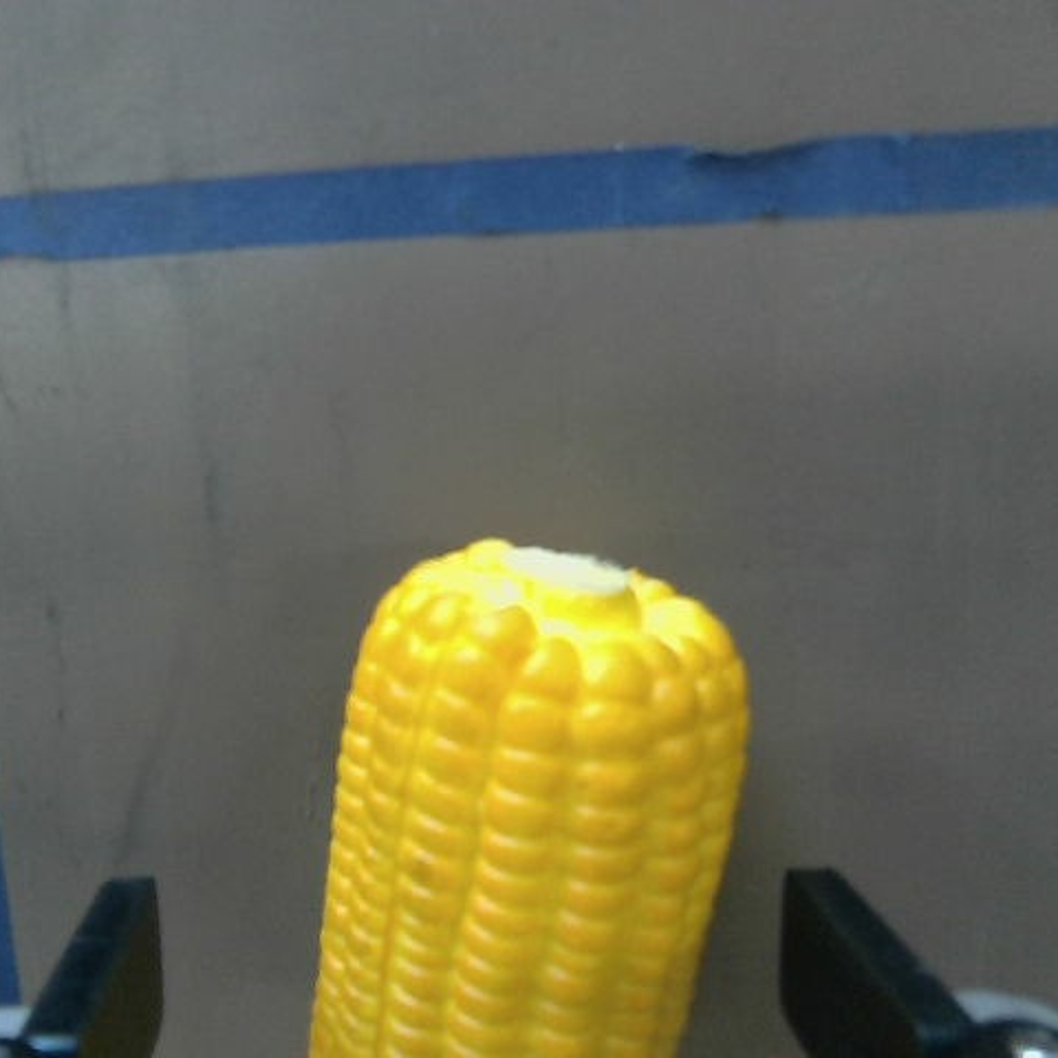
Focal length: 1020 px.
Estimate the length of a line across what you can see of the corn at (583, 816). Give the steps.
Real size ~ 4.8 cm
Edge pixels: (335, 791), (730, 832)
Apparent size = sqrt((730 - 335)**2 + (832 - 791)**2) = 397 px
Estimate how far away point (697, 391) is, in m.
0.143
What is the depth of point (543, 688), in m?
0.108
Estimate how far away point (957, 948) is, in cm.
15.4
